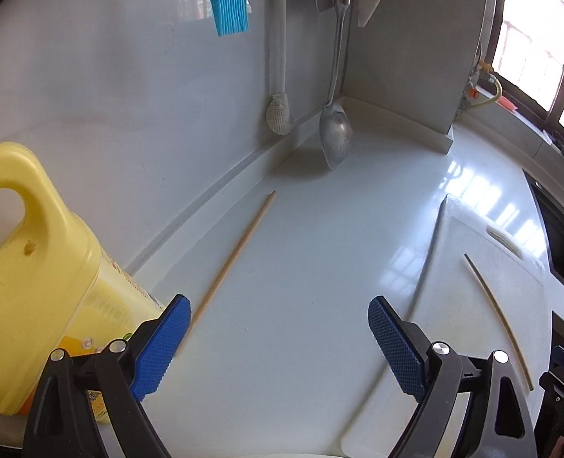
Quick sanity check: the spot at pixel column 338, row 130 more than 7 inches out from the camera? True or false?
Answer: True
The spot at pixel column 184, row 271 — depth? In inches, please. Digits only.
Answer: 9
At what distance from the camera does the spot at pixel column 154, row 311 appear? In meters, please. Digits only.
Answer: 0.16
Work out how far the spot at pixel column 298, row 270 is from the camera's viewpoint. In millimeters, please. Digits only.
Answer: 245
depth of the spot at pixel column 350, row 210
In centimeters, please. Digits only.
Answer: 30
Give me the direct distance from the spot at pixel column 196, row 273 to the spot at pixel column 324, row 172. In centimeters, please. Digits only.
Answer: 23
